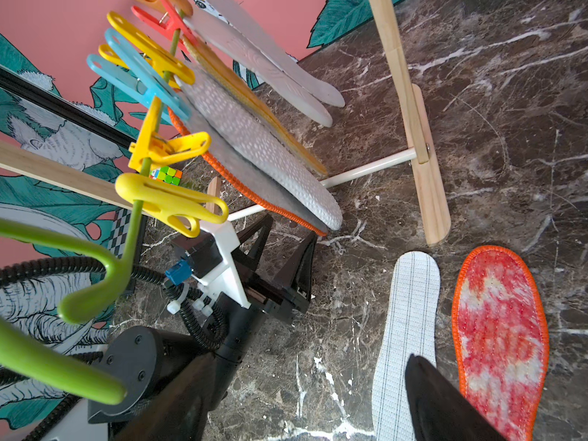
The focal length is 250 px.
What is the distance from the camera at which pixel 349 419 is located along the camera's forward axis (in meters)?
0.289

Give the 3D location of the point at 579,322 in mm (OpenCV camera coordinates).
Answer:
(255, 84, 204)

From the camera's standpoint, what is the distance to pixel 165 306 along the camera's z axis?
0.565 metres

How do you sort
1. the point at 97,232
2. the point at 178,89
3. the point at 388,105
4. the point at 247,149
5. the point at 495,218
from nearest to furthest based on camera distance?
the point at 178,89 → the point at 247,149 → the point at 495,218 → the point at 388,105 → the point at 97,232

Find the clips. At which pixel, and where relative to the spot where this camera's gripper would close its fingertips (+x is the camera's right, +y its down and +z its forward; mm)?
(171, 202), offset (-80, -63, 61)

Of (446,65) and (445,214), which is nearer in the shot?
(445,214)

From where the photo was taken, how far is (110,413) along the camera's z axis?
7.29 inches

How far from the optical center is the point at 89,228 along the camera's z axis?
2.401 ft

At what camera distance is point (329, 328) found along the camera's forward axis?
33.5cm

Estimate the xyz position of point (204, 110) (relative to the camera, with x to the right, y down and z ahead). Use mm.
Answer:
(-72, -83, 207)

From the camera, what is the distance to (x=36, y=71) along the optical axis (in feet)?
2.089

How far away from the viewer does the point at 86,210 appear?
734mm

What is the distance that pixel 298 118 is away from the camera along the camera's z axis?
0.485m

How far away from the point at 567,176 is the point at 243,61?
358 millimetres

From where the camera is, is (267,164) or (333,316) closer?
(267,164)

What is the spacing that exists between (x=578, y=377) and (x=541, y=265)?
3.57 inches

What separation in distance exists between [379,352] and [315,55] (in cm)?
51.2

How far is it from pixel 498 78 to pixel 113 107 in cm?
88.1
